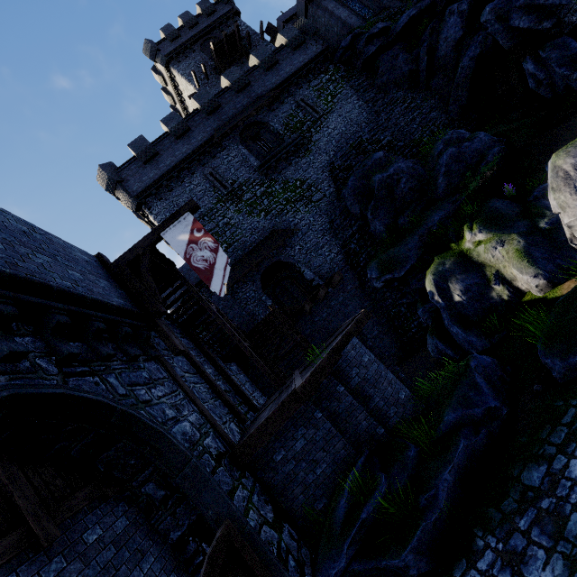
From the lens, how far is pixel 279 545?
584 cm

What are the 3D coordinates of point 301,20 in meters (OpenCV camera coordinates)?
(1.07, -21.92, 23.58)

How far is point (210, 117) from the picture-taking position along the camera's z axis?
21.9 m

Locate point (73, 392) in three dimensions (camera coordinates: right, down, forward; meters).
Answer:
(-2.99, 1.45, 4.01)

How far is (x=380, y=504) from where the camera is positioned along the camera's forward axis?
6.05 metres

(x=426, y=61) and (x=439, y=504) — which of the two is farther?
(x=426, y=61)

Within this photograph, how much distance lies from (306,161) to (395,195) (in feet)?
25.9

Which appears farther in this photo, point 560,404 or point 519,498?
point 560,404

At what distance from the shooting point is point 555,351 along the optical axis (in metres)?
5.89

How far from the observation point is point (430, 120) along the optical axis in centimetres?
2102

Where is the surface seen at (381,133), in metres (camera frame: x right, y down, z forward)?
(6.85, -11.36, 21.19)

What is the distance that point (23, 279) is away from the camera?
4543 mm

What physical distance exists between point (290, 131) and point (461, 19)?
1298cm

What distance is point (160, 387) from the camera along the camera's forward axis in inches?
271

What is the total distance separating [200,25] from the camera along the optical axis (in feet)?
103

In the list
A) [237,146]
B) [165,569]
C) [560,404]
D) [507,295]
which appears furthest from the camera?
[237,146]

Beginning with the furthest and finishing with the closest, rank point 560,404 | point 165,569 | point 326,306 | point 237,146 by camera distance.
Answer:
point 237,146 > point 326,306 > point 560,404 > point 165,569

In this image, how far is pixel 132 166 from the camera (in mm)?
20969

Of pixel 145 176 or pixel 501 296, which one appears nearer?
pixel 501 296

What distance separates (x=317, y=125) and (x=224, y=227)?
35.1ft

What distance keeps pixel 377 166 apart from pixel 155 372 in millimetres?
17130

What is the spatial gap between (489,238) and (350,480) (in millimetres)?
9985

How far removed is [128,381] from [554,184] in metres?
10.5
